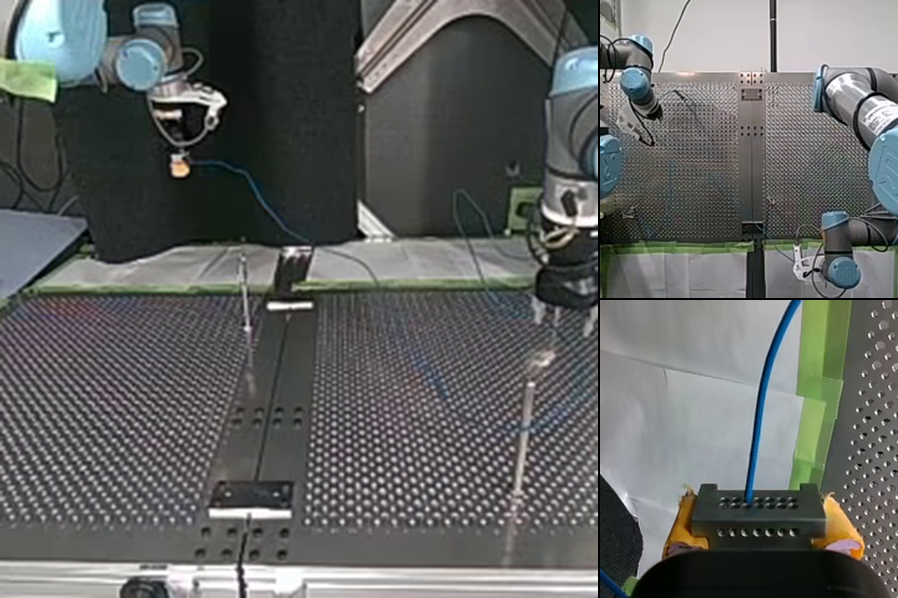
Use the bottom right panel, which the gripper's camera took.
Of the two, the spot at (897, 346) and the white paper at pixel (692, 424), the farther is the white paper at pixel (692, 424).
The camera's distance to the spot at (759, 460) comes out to 19.7 in.
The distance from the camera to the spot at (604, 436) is 23.6 in.
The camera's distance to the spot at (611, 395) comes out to 21.9 in.
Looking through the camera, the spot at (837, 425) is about 17.2 in away.
